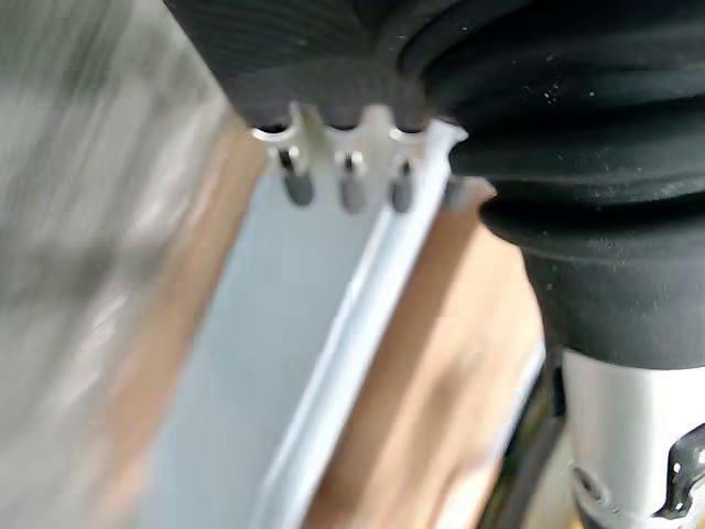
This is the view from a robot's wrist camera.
<question>Which lies at the greater depth: point (670, 255) or point (90, 354)?
[a] point (90, 354)
[b] point (670, 255)</question>
<answer>[a]</answer>
<question>Length of the straight line joining point (670, 255) and point (586, 479)?
[a] 111 mm
[b] 56 mm</question>
<answer>[a]</answer>
<question>For my depth test, please say which of point (99, 166) and point (573, 408) is the farther object.
[a] point (573, 408)
[b] point (99, 166)</question>
<answer>[b]</answer>
<question>How far does point (586, 479) lie from the point of view of this shot?
[a] 201 mm
[b] 326 mm
[c] 124 mm</question>
<answer>[c]</answer>
<question>Out of point (188, 486) and point (654, 439), which is closer in?
[a] point (654, 439)
[b] point (188, 486)</question>
<answer>[a]</answer>
<question>Estimate how far point (99, 166) lies from point (90, 354) in the physical scene.
[a] 145 mm
[b] 608 mm
[c] 297 mm</question>
<answer>[c]</answer>
<question>How distant is point (573, 408) from point (654, 439)?
[a] 5 mm
[b] 23 mm
[c] 11 mm
[d] 47 mm</question>
<answer>[b]</answer>
